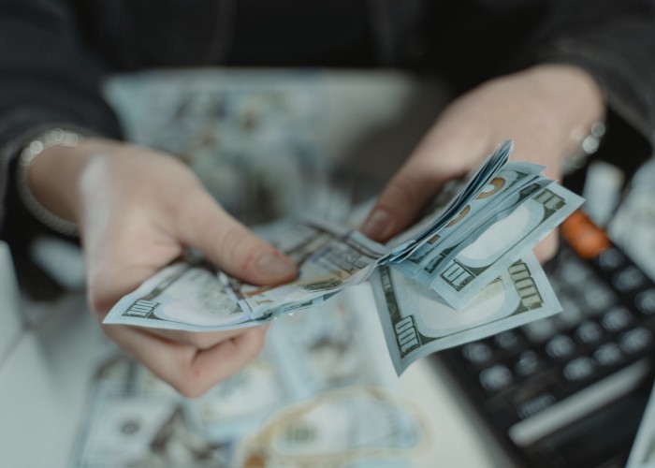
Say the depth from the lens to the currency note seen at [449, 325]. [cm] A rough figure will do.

34 centimetres

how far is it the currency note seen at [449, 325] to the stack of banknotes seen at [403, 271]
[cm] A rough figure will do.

3 centimetres

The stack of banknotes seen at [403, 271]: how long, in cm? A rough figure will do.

19 centimetres

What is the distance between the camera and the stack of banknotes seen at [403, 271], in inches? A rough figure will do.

14 inches

